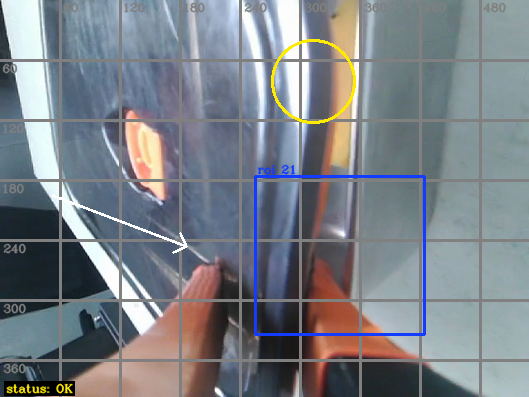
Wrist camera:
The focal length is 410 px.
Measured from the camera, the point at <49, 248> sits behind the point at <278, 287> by 143.4 cm.
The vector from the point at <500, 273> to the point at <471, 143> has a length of 4.2 cm.
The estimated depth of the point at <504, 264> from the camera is 12.9 cm.
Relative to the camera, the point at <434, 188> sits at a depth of 13.9 cm.
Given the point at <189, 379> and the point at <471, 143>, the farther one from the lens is the point at <471, 143>.
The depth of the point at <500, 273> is 13.0 cm.
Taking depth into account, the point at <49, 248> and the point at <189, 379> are 166.5 cm apart.
